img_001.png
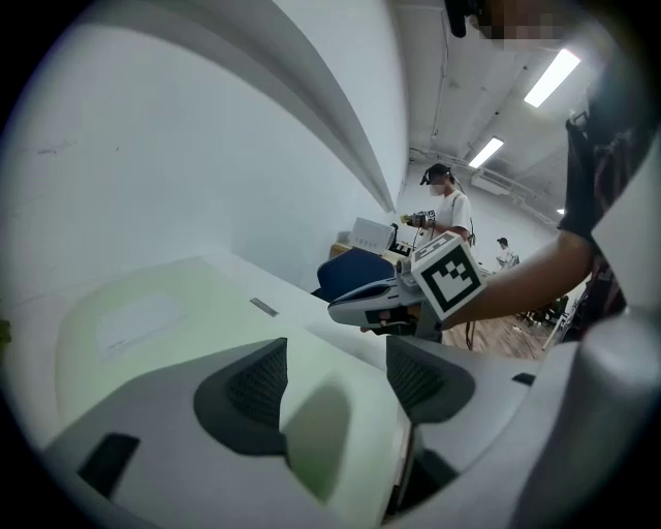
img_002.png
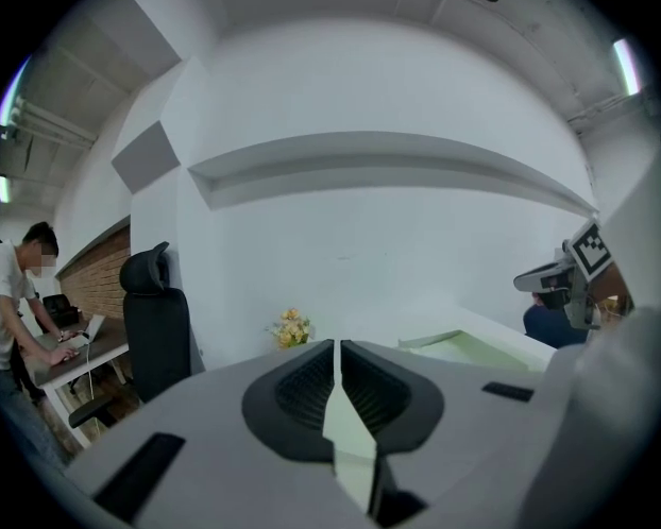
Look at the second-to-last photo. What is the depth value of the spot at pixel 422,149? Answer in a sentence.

The camera is 286.3 centimetres from the spot at pixel 422,149.

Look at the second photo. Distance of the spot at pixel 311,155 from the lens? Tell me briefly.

Close to 57.9 centimetres.

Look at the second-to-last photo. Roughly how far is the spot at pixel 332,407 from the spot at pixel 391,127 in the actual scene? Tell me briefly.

186.7 centimetres or so.

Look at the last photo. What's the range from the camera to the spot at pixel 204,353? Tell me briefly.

Somewhere near 48.6 centimetres.

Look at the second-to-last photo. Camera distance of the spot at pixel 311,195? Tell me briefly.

Approximately 79.8 centimetres.

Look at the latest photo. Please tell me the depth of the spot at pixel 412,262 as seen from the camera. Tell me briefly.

63.8 centimetres.

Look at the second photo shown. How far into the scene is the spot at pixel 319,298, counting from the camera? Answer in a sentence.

I'd say 65.0 centimetres.

